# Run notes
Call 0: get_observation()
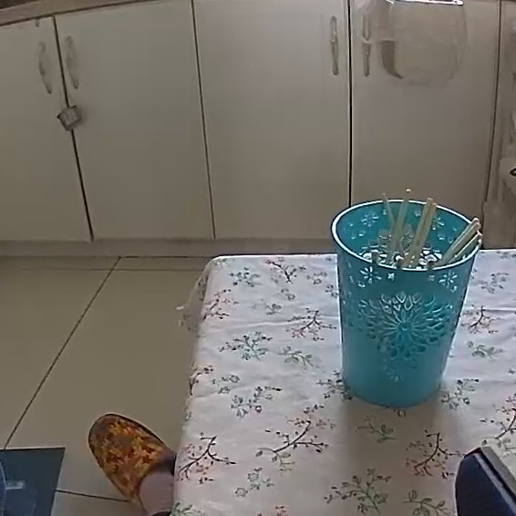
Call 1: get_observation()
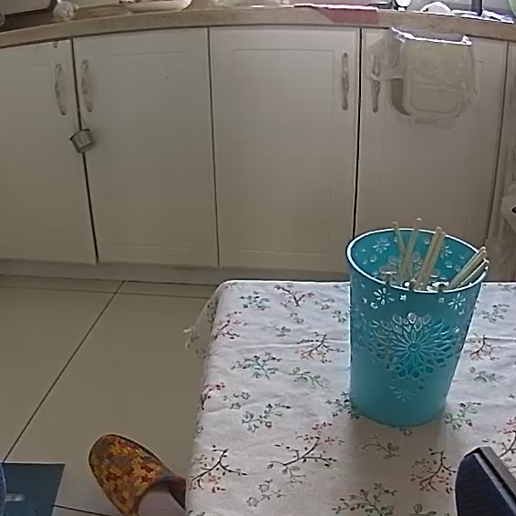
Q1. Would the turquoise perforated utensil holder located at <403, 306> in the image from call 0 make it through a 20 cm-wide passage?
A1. Yes

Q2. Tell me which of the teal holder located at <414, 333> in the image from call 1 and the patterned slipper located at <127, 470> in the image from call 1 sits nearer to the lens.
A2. The teal holder sits closer.

